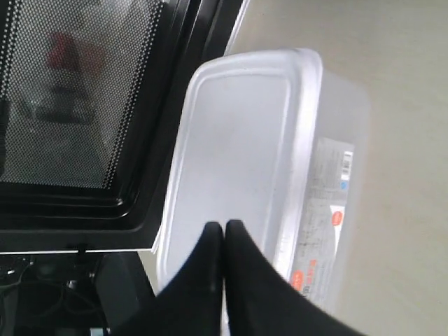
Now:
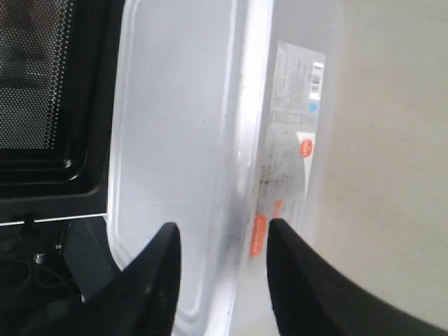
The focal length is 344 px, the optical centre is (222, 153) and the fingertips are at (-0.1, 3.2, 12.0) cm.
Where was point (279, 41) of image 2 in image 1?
[319, 137]
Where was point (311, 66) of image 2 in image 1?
[342, 154]
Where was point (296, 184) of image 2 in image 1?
[328, 247]
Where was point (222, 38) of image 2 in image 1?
[275, 131]
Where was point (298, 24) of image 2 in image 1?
[334, 123]
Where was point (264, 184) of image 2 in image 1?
[303, 246]
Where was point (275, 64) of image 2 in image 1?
[315, 155]
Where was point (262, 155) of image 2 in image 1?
[303, 223]
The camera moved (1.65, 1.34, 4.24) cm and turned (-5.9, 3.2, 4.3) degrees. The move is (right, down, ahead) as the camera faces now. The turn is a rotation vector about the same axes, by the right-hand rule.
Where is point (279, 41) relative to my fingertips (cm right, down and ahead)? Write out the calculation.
In image 1: (319, 137)
Lens distortion: small
Corrected for the turn = (319, 137) rotated by (5.9, -3.2, -4.3) degrees = (297, 95)
Shift in y = 95 − 41 = 54 px
Pixels from centre = 95 − 153 = -58 px
Depth = (focal length × move down − pixels from centre × move ahead) / shift = (344 × 1.34 − (-58) × 4.24) / 54 = (460.96 − (-245.92)) / 54 = 706.88 / 54 = 13.1 cm
Right of the camera = (x − centre x) × depth / focal length = (279 − 222) × 13.1 / 344 = 2.2 cm
Down from the camera = (y − centre y) × depth / focal length = (41 − 153) × 13.1 / 344 = -4.3 cm
Offset = (right, down, depth) − fingertips = (2.2, -4.3, 13.1) − (-0.1, 3.2, 12.0) = (2.3, -7.5, 1.1) cm
Between the fingers? no
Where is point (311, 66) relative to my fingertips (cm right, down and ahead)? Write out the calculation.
In image 1: (342, 154)
Lens distortion: small
Corrected for the turn = (342, 154) rotated by (5.9, -3.2, -4.3) degrees = (320, 111)
Shift in y = 111 − 66 = 45 px
Pixels from centre = 111 − 153 = -42 px
Depth = (focal length × move down − pixels from centre × move ahead) / shift = (344 × 1.34 − (-42) × 4.24) / 45 = (460.96 − (-178.08)) / 45 = 639.04 / 45 = 14.2 cm
Right of the camera = (x − centre x) × depth / focal length = (311 − 222) × 14.2 / 344 = 3.7 cm
Down from the camera = (y − centre y) × depth / focal length = (66 − 153) × 14.2 / 344 = -3.6 cm
Offset = (right, down, depth) − fingertips = (3.7, -3.6, 14.2) − (-0.1, 3.2, 12.0) = (3.8, -6.8, 2.2) cm
Between the fingers? no
